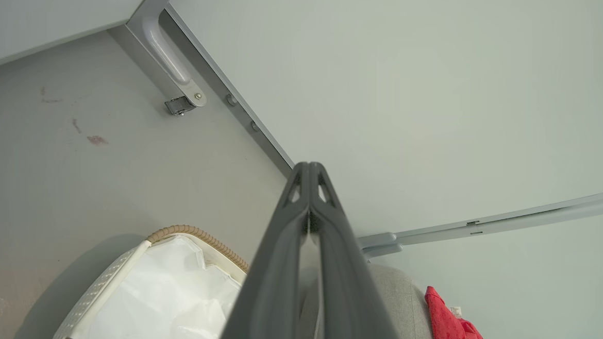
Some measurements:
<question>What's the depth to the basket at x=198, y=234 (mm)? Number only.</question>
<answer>382</answer>
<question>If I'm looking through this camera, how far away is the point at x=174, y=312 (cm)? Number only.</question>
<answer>41.4</answer>
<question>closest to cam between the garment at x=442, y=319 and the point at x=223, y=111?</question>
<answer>garment at x=442, y=319</answer>
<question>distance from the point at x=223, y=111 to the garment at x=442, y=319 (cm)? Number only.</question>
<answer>72.8</answer>
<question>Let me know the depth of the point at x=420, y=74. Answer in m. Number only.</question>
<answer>0.522</answer>
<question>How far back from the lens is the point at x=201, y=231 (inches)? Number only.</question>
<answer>15.2</answer>
